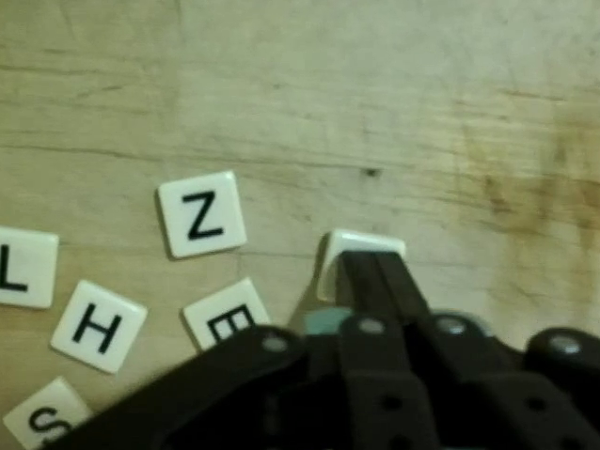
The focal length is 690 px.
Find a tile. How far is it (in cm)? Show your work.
Location: (105, 318)
Edge pixels: (64, 310), (132, 343)
Apparent size = √((132 - 64)² + (343 - 310)²) = 76 px
Physical size ≈ 1.9 cm
Distance from the camera = focal length × physical size / apparent size = 690 × 1.9 / 76 = 17.2 cm
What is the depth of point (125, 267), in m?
0.173
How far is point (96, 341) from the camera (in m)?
0.172
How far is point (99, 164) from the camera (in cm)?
16.8
